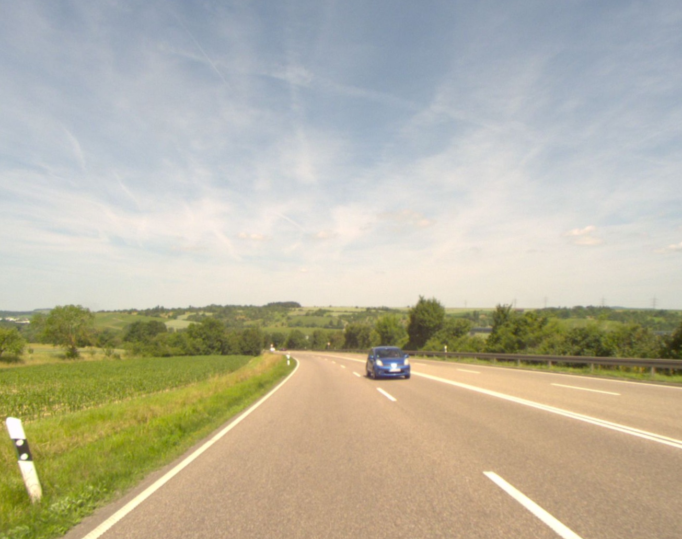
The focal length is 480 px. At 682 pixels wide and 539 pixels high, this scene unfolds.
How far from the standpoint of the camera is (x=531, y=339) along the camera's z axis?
33819 mm

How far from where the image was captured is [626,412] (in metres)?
10.7

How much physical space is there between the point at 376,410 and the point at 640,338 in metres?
17.9

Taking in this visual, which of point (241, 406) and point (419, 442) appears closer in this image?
point (419, 442)

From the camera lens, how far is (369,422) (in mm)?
10078

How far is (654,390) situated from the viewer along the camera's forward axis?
1568 cm

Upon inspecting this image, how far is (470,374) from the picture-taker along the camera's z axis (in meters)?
24.9

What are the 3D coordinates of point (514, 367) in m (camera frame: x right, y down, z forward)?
(10.65, 6.09, 28.95)

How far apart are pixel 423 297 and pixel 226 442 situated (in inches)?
2309

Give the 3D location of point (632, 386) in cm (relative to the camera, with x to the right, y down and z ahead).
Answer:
(1064, 429, 1720)

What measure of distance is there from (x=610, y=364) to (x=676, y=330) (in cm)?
330

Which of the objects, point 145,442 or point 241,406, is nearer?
point 145,442

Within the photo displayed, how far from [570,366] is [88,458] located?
88.1 ft

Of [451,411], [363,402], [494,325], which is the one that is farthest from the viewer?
[494,325]

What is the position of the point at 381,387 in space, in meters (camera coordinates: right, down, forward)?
(1.60, 4.67, 18.30)

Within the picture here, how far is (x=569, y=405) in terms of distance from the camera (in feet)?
39.7

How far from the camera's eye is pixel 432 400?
13.8 meters

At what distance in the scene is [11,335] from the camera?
71.4 m

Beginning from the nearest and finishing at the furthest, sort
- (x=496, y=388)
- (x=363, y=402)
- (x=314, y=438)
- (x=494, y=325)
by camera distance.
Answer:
1. (x=314, y=438)
2. (x=363, y=402)
3. (x=496, y=388)
4. (x=494, y=325)

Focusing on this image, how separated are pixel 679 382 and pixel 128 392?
23.5 meters

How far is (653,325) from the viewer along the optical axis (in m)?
24.1

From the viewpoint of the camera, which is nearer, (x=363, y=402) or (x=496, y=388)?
(x=363, y=402)

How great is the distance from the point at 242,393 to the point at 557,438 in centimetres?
1141
